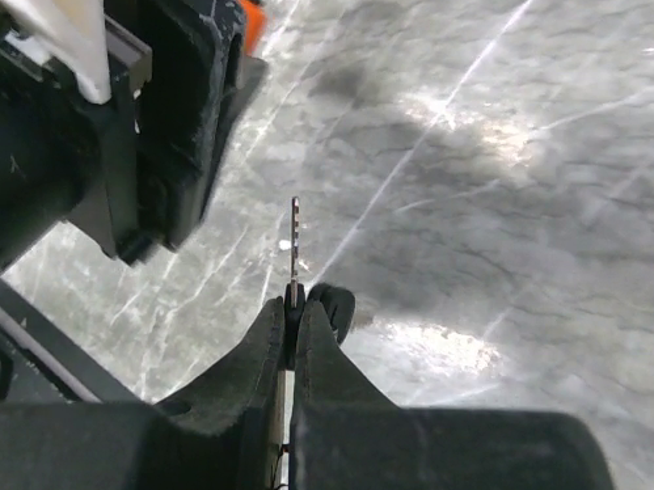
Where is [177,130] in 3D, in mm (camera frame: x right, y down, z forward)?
(-37, -29, 128)

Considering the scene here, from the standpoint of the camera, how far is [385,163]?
0.770 feet

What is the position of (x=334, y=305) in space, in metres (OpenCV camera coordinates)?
(0.002, 0.018, 0.154)

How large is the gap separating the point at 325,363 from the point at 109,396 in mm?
308

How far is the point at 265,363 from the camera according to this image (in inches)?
3.76

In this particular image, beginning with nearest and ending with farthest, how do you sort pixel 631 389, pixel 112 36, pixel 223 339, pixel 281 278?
pixel 112 36 < pixel 631 389 < pixel 281 278 < pixel 223 339

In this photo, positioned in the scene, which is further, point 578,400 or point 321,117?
point 321,117

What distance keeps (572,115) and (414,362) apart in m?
0.12

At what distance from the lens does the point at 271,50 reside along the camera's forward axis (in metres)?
0.27

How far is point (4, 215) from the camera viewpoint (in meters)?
0.11

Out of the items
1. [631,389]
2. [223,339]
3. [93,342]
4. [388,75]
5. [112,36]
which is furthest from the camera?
[93,342]

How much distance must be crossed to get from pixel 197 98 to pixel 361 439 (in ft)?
0.32

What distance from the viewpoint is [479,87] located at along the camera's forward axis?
0.21m

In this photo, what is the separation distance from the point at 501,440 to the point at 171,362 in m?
0.30

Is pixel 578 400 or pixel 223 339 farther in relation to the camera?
pixel 223 339

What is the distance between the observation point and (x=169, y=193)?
14.3 centimetres

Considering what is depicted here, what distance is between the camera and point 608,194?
0.18 m

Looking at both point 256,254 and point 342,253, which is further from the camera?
point 256,254

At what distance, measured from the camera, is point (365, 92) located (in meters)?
0.24

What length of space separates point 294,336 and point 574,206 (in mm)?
128

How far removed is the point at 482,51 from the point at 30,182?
6.94 inches

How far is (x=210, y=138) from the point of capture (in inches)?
5.01

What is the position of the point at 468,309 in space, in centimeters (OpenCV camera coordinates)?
(5.8, 2.7, 21.2)
